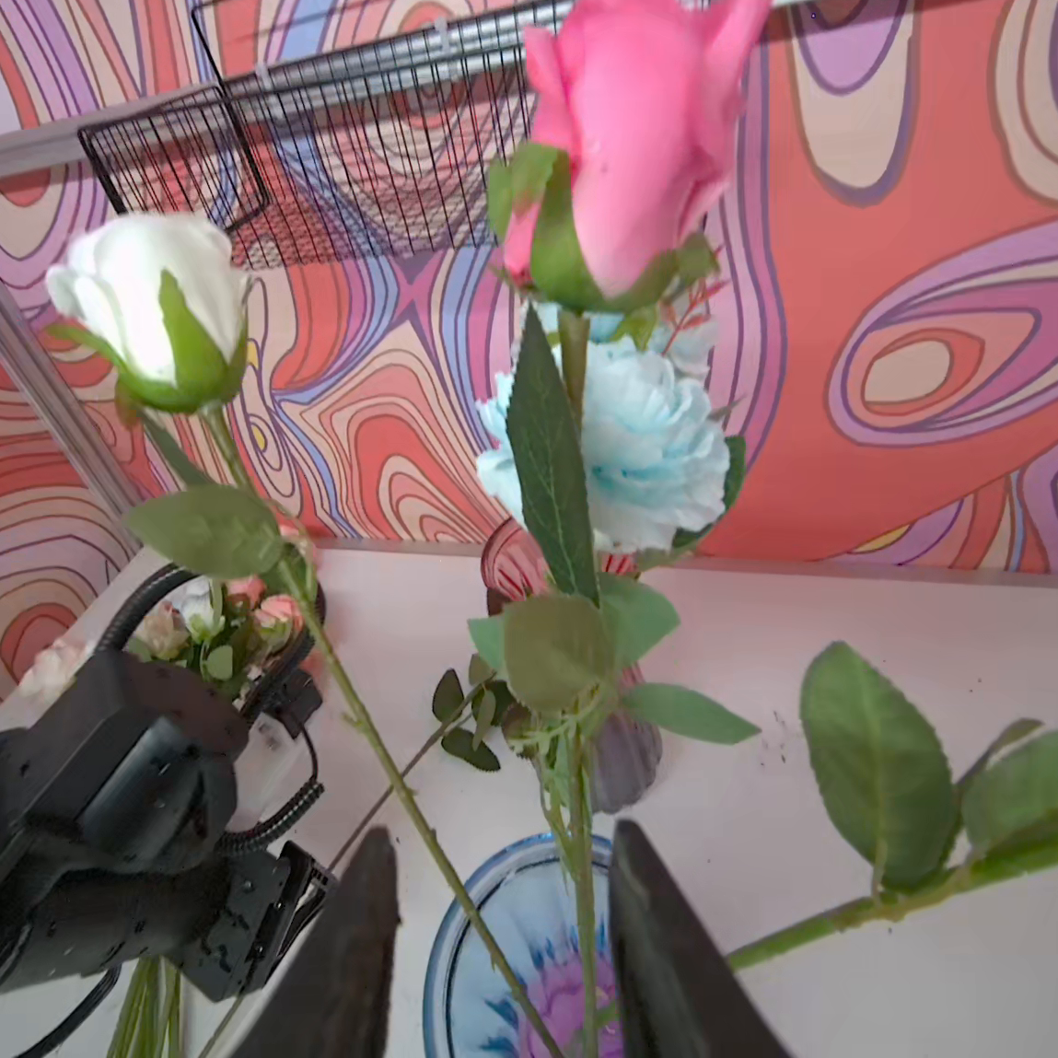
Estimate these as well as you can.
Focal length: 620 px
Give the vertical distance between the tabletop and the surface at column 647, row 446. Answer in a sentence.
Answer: Its height is 375mm.
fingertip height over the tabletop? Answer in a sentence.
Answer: I'd estimate 375mm.
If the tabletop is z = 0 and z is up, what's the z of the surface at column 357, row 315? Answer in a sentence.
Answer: It's 259mm up.
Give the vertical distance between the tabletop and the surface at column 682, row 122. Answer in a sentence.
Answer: Its height is 445mm.
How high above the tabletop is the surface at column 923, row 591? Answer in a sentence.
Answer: Its height is 0mm.
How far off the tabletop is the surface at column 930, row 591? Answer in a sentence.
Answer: It's 0mm up.
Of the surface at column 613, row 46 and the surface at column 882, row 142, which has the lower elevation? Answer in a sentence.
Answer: The surface at column 882, row 142 is lower.
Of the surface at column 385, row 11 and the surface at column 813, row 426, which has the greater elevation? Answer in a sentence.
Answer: It's the surface at column 385, row 11.
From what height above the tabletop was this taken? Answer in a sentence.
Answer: It's 470mm up.
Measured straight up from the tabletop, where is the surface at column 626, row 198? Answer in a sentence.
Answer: Its height is 435mm.
